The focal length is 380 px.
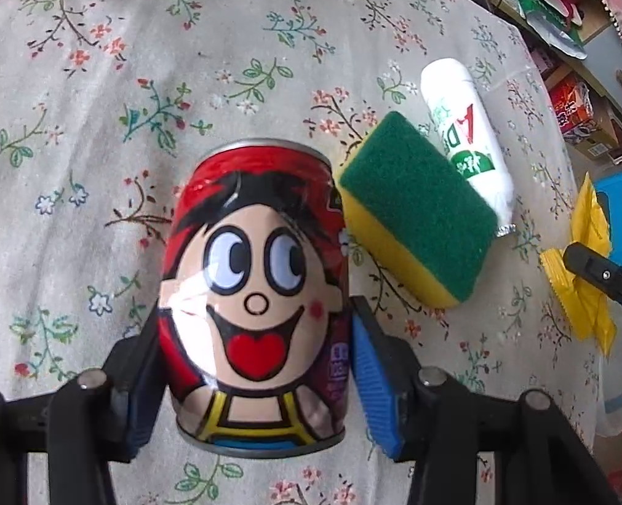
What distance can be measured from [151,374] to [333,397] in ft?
0.153

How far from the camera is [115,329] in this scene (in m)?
0.129

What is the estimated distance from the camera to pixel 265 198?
0.313ft

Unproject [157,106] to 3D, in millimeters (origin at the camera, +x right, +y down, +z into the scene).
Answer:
(-70, -67, 156)

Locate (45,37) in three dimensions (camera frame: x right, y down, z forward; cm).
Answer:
(-13.3, -10.8, 13.5)

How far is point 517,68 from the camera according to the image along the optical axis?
0.315 metres

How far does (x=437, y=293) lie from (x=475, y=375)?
7.0 centimetres

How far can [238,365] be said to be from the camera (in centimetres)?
8.7

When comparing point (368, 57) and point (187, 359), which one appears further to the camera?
point (368, 57)

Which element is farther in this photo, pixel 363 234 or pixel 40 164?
pixel 363 234

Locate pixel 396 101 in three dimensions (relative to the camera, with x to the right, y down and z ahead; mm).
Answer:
(57, -94, 224)

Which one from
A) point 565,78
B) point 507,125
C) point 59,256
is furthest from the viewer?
point 565,78

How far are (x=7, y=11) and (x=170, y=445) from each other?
0.782ft

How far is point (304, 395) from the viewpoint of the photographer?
9.0cm

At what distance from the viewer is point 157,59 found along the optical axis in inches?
6.25

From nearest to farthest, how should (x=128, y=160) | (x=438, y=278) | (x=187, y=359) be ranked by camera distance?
(x=187, y=359) → (x=128, y=160) → (x=438, y=278)

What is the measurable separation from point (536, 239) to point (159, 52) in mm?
283

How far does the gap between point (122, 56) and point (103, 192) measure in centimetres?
7.3

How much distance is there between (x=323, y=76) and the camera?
20.3cm

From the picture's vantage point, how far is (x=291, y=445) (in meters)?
0.087

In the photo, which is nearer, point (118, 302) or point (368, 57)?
point (118, 302)

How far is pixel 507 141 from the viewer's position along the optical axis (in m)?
0.267

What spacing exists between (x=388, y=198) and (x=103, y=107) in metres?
0.135
